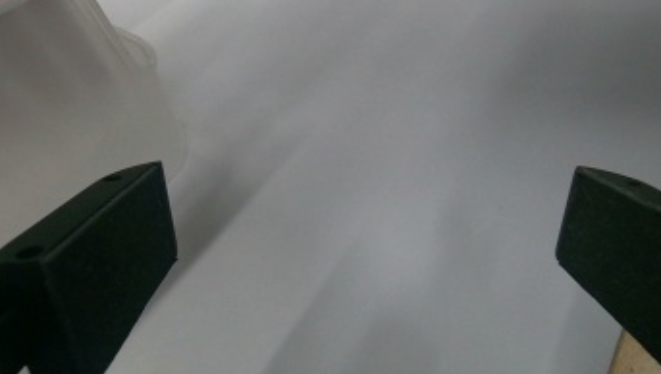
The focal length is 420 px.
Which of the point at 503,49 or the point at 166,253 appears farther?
the point at 503,49

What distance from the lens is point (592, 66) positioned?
0.653 feet

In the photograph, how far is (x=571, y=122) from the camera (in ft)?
0.59

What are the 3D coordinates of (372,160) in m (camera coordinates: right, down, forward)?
(0.018, -0.011, 0.181)

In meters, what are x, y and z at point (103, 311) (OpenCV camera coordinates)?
(-0.037, 0.020, 0.069)

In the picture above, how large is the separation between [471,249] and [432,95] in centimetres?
8.3

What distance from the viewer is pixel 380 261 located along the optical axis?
0.15m

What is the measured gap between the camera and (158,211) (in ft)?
0.28

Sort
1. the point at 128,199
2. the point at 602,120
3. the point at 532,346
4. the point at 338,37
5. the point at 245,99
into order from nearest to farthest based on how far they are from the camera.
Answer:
the point at 128,199 → the point at 532,346 → the point at 602,120 → the point at 245,99 → the point at 338,37

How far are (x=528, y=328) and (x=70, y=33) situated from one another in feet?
0.54

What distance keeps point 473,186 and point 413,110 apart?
49 mm

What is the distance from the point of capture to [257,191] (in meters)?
0.18

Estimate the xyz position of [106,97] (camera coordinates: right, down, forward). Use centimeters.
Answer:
(-7.3, -2.9, 13.8)

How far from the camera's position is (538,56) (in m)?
0.21

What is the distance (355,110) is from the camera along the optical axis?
20.0 centimetres

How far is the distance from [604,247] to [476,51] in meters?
0.16

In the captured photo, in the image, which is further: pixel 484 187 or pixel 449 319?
pixel 484 187

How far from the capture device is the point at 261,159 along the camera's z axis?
189 millimetres

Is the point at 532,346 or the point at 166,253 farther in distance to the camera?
the point at 532,346

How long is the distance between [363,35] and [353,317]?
160 millimetres

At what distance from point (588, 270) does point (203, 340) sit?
0.12 meters

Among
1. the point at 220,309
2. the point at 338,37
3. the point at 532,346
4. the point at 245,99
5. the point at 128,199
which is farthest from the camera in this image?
the point at 338,37

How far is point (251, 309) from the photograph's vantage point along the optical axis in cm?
14.8
